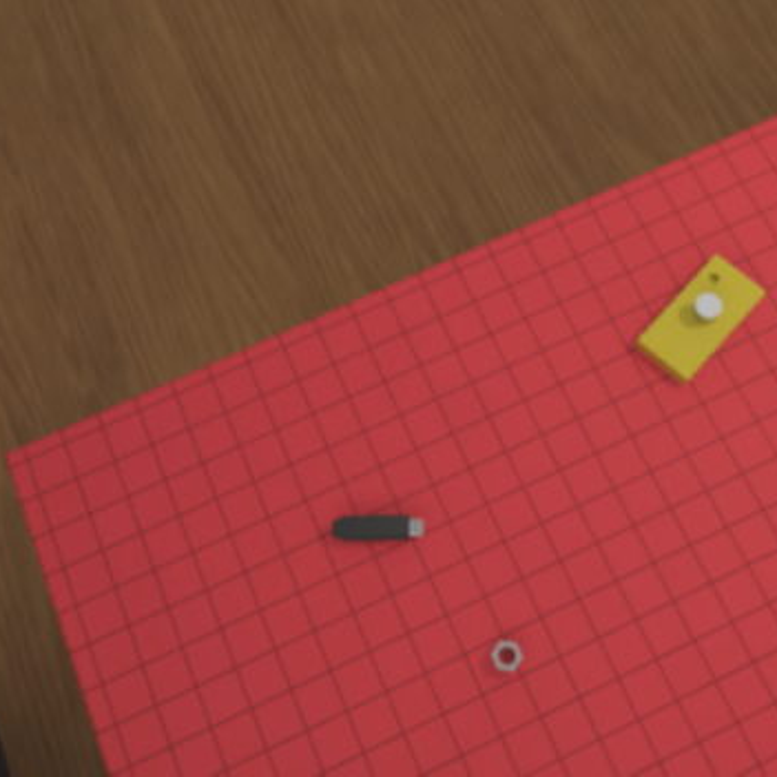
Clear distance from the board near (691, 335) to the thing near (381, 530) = 15 cm
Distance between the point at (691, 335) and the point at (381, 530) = 19 cm
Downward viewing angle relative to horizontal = 71°
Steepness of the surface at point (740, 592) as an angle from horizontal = 0°
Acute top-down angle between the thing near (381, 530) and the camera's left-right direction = 1°
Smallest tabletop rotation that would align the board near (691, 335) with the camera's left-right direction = 46°
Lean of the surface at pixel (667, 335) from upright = 90°
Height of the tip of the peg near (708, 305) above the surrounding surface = 1 cm
